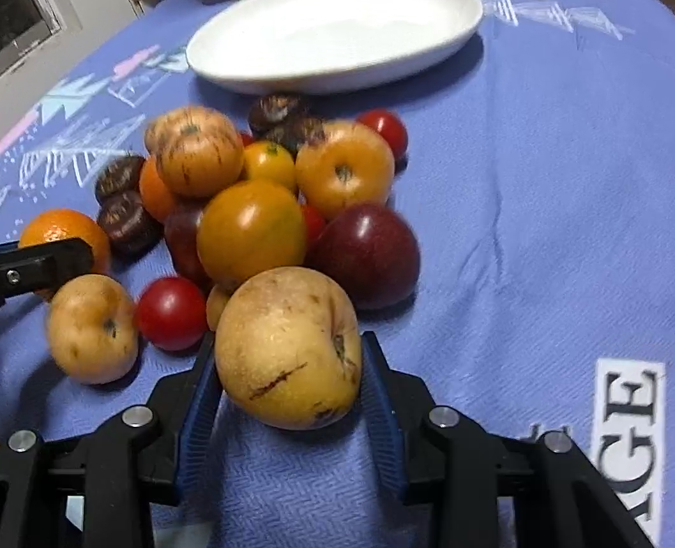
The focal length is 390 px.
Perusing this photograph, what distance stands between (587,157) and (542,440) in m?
0.18

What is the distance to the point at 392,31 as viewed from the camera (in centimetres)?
29.0

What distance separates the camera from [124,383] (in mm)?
146

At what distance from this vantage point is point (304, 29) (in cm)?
32.5

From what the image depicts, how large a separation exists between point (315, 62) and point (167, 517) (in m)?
0.31

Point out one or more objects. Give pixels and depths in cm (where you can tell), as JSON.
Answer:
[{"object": "dark red plum", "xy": [369, 253], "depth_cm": 13.2}, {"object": "yellow-brown apple", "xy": [290, 349], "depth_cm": 9.5}, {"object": "white oval dish", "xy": [448, 36]}, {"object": "blue tablecloth", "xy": [582, 157], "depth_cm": 18.3}]

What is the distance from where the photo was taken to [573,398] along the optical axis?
0.12 m

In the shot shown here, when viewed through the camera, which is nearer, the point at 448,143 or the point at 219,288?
the point at 219,288

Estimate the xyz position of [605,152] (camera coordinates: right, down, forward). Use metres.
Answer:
(0.159, -0.066, 0.183)

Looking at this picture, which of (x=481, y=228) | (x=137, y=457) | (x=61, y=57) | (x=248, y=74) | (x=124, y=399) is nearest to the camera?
(x=137, y=457)

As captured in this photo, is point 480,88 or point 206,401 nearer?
point 206,401

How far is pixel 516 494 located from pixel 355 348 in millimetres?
59

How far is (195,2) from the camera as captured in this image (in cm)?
54.1

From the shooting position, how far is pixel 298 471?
118 mm

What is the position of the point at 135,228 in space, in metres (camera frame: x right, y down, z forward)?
(-0.104, -0.023, 0.183)

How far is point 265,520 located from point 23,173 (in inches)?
14.91

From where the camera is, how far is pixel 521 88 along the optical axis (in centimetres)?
22.9

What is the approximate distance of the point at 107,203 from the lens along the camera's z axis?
194 mm
